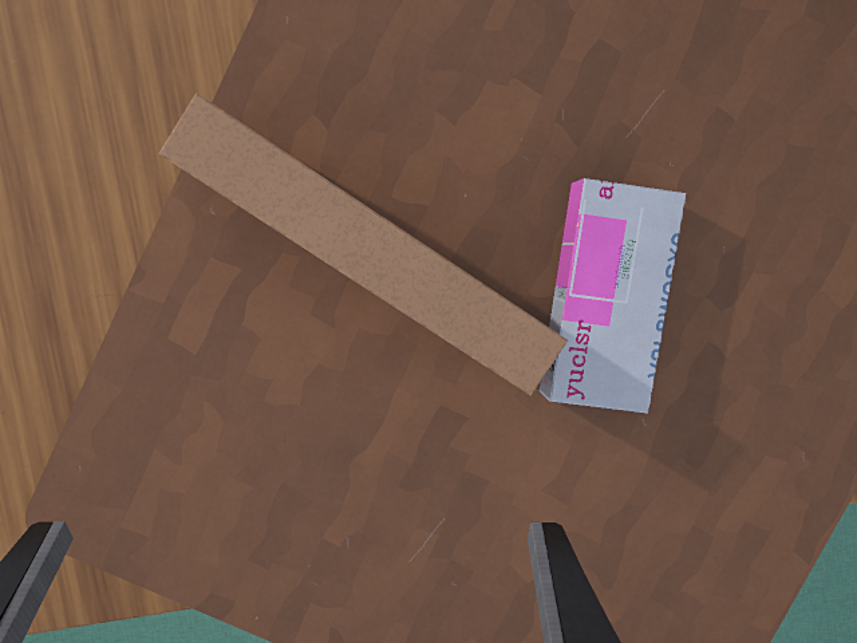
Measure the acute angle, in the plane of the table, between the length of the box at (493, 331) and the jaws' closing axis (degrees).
~33°
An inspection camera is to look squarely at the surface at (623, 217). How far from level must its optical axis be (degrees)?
~90°
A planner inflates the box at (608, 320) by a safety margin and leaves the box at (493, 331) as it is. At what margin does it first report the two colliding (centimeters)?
~0.6 centimeters
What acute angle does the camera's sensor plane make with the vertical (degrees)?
~83°
